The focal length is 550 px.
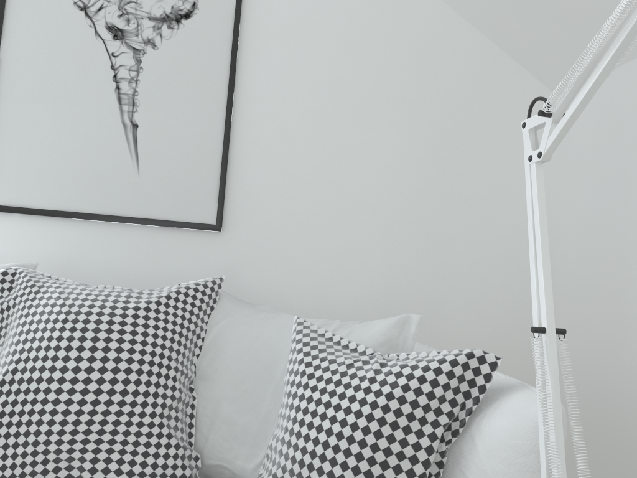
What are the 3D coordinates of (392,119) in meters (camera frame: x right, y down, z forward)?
(0.25, -0.41, 1.87)

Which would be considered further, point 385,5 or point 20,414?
point 385,5

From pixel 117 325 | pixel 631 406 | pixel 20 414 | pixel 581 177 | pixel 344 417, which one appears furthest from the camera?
pixel 581 177

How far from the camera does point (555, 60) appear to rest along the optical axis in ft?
6.01

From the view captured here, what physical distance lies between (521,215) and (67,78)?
1.55 meters

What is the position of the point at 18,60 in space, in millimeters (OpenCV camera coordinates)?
(-906, -538, 1666)

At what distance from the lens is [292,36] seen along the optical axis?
1824mm

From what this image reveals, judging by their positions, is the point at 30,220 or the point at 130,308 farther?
the point at 30,220

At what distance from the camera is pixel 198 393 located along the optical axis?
1245 millimetres

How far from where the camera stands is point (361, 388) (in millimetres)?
952

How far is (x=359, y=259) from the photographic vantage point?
1.82 metres

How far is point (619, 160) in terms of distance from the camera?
1.65 meters

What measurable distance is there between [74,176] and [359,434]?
1226 mm

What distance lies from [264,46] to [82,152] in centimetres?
67

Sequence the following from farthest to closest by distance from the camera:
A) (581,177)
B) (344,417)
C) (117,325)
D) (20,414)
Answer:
(581,177), (117,325), (20,414), (344,417)

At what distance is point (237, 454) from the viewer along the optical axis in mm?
1189

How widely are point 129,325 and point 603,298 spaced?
135 centimetres

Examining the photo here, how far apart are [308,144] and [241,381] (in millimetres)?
869

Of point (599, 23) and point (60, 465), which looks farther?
point (599, 23)

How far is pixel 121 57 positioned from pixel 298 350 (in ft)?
3.80

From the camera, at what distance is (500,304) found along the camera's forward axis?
1.90 meters

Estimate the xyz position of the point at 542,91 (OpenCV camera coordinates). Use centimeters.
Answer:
(80, -53, 197)

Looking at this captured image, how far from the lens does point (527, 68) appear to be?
195cm
